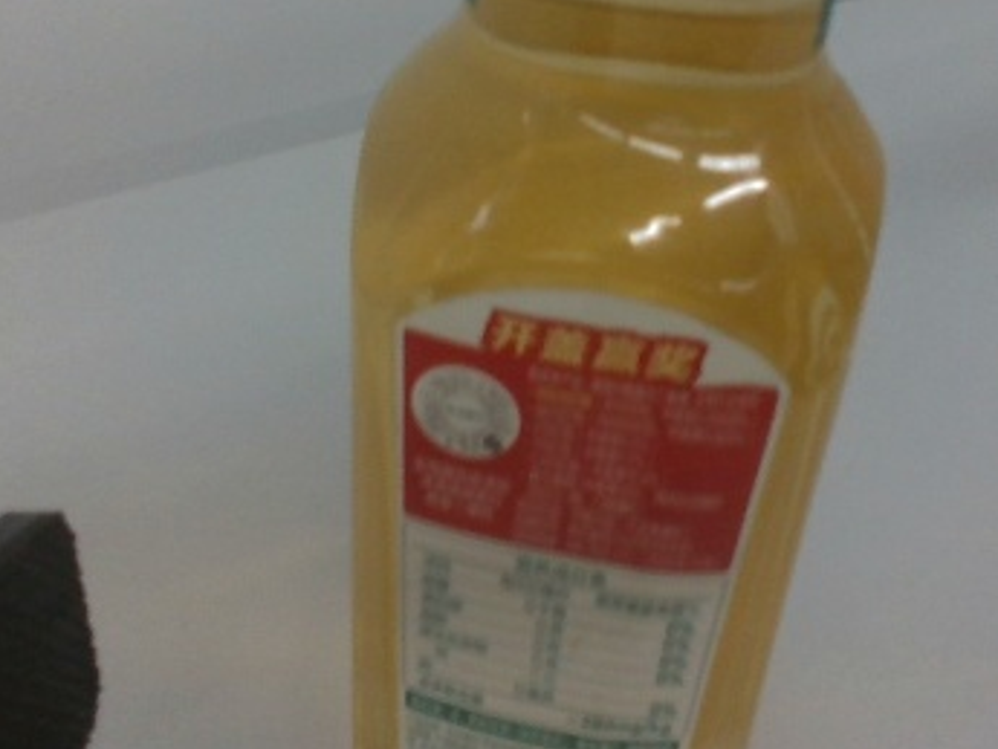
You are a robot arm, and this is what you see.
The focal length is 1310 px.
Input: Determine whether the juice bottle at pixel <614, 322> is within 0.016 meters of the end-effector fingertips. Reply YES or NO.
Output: NO
